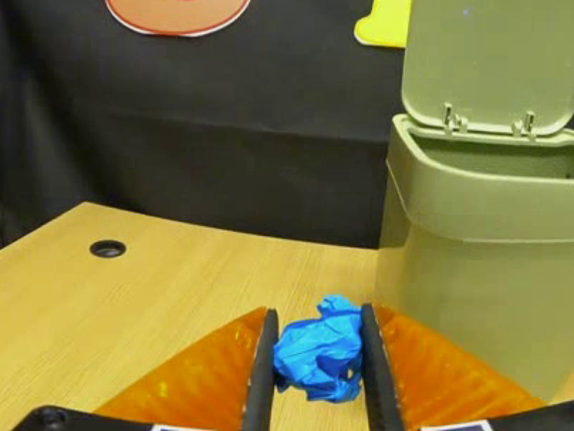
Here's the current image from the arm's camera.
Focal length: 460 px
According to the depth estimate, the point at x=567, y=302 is 25.6 centimeters from the camera.
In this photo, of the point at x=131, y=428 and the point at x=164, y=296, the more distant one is the point at x=164, y=296.
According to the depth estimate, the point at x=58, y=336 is 43.2 centimeters from the camera.
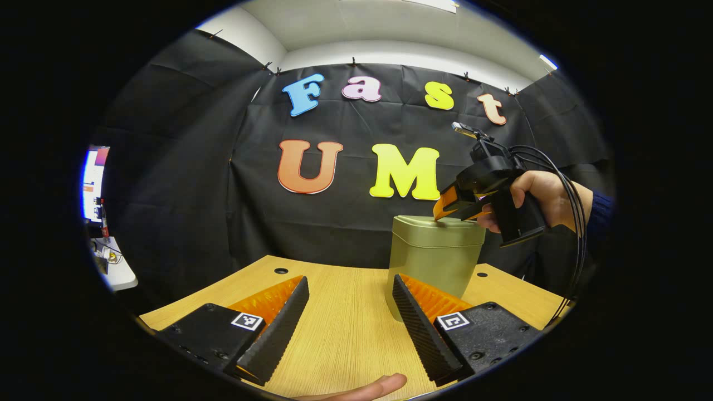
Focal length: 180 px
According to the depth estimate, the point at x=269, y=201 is 74.7 centimeters from the camera.
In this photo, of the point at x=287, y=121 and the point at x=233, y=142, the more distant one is the point at x=287, y=121.
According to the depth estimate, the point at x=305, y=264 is 71.4 centimeters from the camera.
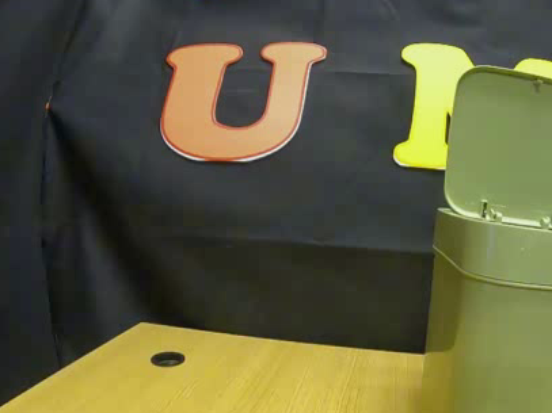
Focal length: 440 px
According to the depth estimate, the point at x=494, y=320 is 25.1 centimeters from the camera.
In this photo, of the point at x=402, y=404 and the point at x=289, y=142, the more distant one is the point at x=289, y=142.
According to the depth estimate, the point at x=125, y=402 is 47.2 centimeters from the camera.
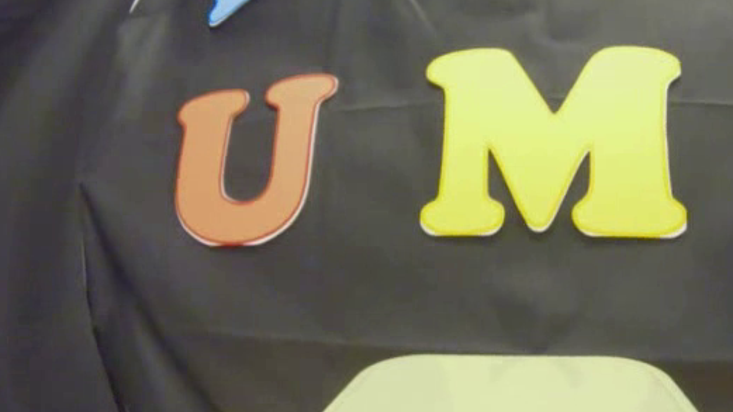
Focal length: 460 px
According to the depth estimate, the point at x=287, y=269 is 67.5 centimeters from the camera.
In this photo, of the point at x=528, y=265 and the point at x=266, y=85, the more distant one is the point at x=266, y=85.
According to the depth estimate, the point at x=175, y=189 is 77.7 centimeters from the camera.
